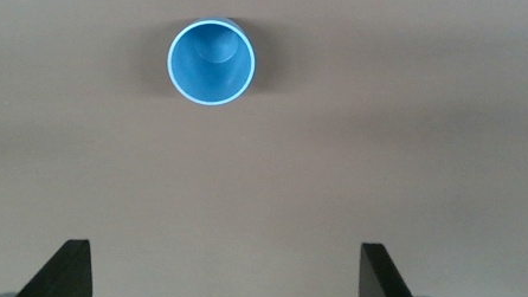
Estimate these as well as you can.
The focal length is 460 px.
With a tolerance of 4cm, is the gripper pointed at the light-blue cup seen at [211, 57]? Nope
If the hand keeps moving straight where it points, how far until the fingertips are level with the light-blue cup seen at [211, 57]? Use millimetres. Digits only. 365
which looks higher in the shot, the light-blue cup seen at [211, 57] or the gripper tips The light-blue cup seen at [211, 57]
